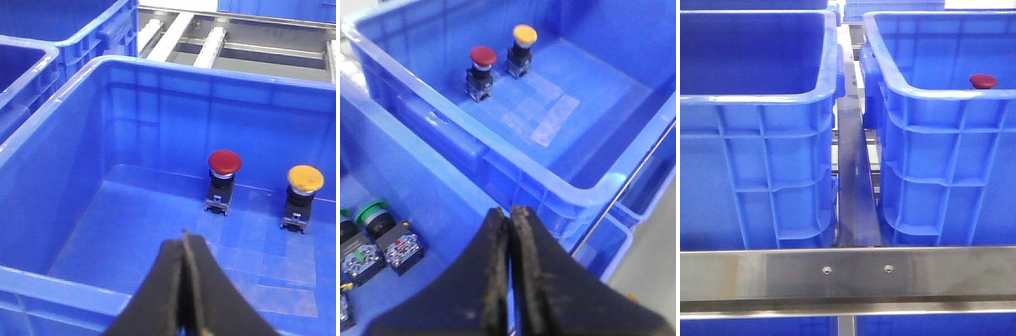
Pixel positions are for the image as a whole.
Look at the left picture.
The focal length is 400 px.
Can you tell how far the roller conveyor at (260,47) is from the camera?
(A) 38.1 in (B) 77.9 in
A
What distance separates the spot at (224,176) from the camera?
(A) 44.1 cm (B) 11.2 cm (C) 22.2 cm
A
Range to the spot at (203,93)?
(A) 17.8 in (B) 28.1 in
A
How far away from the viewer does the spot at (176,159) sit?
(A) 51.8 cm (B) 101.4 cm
A
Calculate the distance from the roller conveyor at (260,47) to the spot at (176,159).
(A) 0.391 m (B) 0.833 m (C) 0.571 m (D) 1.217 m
C
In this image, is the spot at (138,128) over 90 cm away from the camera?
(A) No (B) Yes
A
